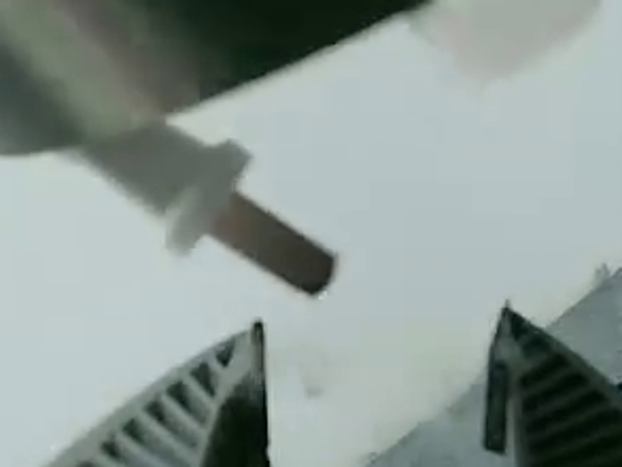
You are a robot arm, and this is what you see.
The camera depth at the point at (283, 395) is 51.3 cm.
The estimated depth of the point at (75, 344) from the camera is 47.5 cm.
Between the point at (393, 102) and the point at (18, 75), the greater distance from the camera belongs to the point at (393, 102).
Relative to the camera, the point at (586, 238) sits at a depth of 58.6 cm.
Looking at the point at (170, 151) and the point at (584, 168), the one further back is the point at (584, 168).
